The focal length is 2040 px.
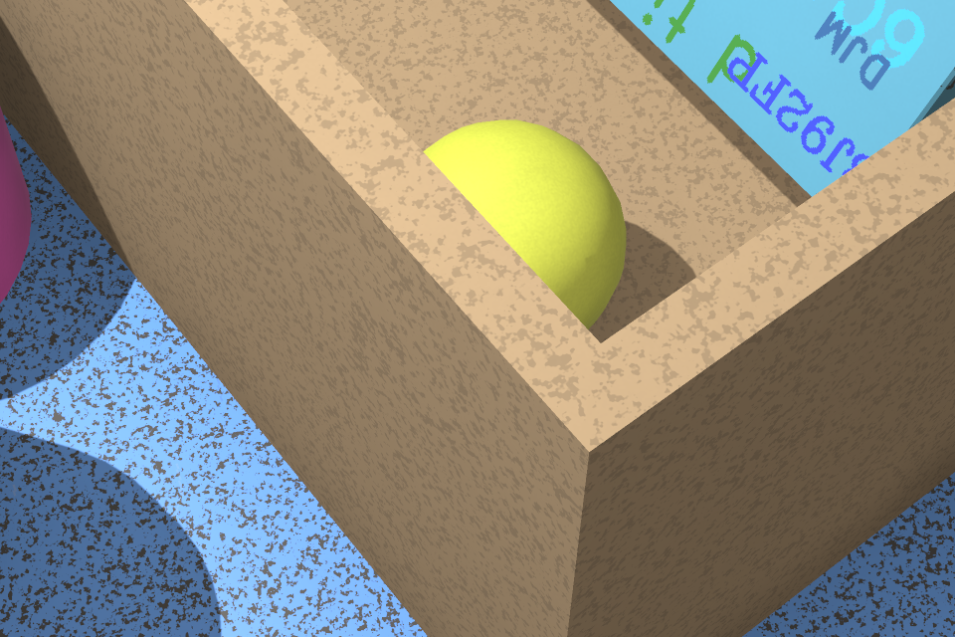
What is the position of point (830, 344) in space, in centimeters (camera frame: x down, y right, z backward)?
(0.5, 6.2, -35.6)

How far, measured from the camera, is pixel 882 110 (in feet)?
1.385

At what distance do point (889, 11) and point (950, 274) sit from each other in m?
0.071

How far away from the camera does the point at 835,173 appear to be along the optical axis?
17.00 inches

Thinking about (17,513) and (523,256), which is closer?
(523,256)

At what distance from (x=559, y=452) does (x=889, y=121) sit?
13.5 cm

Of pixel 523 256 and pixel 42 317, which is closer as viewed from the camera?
pixel 523 256

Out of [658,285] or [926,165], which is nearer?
[926,165]

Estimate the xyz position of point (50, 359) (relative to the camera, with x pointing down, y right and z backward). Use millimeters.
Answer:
(10, -108, -516)

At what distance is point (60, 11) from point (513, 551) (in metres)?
0.156

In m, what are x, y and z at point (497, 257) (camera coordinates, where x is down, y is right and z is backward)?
(-0.010, 0.003, -0.332)

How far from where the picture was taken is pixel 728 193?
21.21 inches

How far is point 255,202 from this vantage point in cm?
39.3

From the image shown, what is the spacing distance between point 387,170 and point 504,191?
0.127m

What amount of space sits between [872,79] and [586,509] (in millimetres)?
136

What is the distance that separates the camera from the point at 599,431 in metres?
0.316

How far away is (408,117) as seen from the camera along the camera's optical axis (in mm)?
550

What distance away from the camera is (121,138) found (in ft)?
1.495

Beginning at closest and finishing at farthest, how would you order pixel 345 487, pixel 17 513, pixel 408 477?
pixel 408 477 < pixel 345 487 < pixel 17 513

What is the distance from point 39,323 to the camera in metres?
0.521

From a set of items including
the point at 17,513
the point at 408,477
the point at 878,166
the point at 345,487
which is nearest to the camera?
the point at 878,166

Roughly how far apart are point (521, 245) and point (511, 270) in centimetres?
13.3

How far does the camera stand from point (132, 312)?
523 mm
